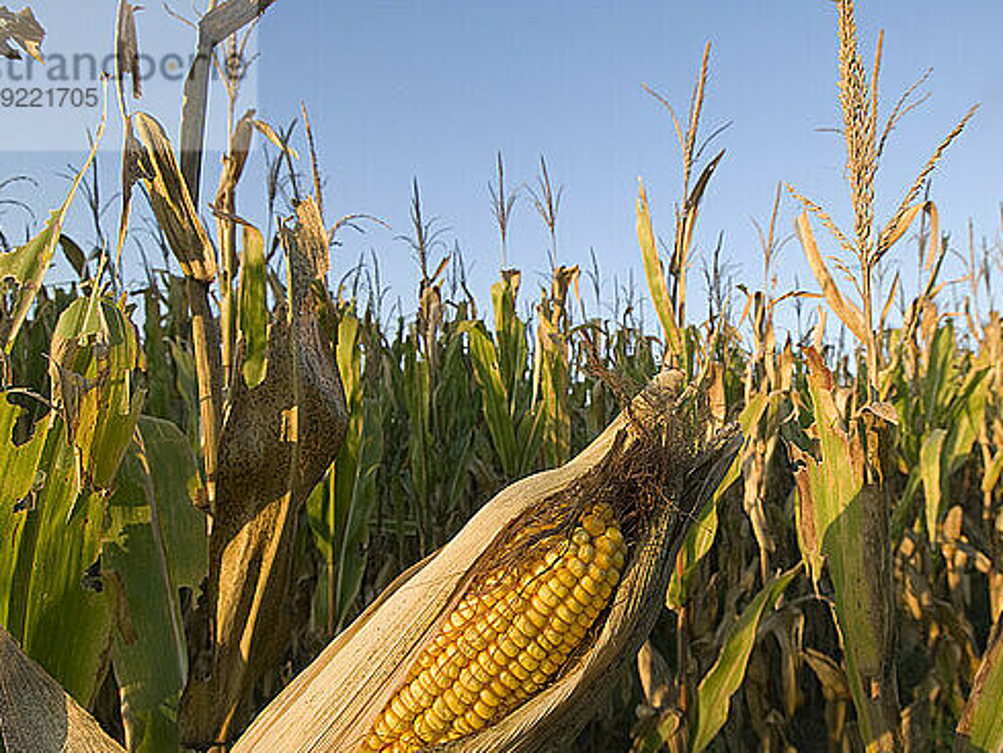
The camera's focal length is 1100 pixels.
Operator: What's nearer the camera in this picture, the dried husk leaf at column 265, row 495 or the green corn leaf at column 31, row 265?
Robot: dried husk leaf
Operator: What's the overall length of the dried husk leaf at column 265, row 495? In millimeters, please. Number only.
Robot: 292
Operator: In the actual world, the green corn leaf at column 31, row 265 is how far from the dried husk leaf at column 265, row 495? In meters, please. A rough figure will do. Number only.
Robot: 0.31
